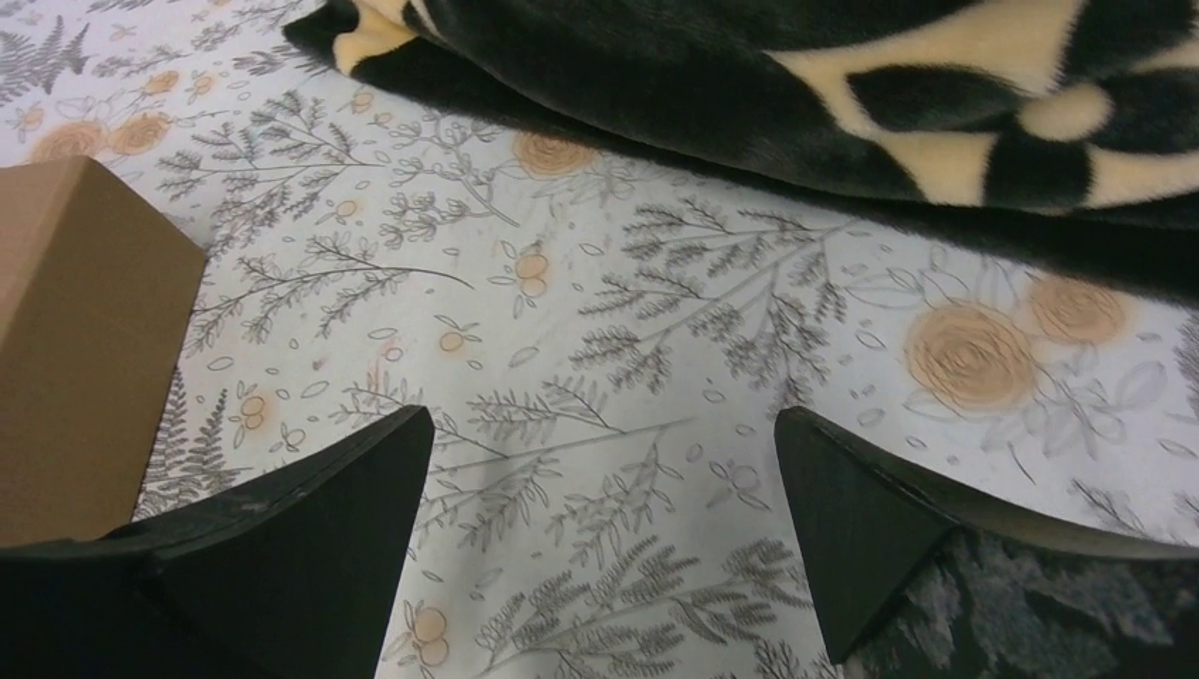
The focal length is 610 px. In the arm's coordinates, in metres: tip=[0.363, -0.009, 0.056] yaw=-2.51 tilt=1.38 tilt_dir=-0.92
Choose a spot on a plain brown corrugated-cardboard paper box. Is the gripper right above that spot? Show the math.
Plain brown corrugated-cardboard paper box: pixel (102, 268)
Where the gripper would land: (626, 483)
Error right in the image: about -0.178 m
Error up in the image: about 0.072 m
Image right, in the arm's axes = (cos(yaw), sin(yaw)) = (cos(-2.51), sin(-2.51)) = (-0.807, -0.590)
Image up, in the arm's axes = (-sin(yaw), cos(yaw)) = (0.590, -0.807)
Move = error right * image right + error up * image up = -0.178 * (-0.807, -0.590) + 0.072 * (0.590, -0.807) = (0.186, 0.047) m
New position = tip + move = (0.363, -0.009) + (0.186, 0.047) = (0.549, 0.038) m
Distance to move = sqrt(0.186^2 + 0.047^2) = 0.192 m
Lined up (within 0.02 m)? 0.192 >= 0.02, so no
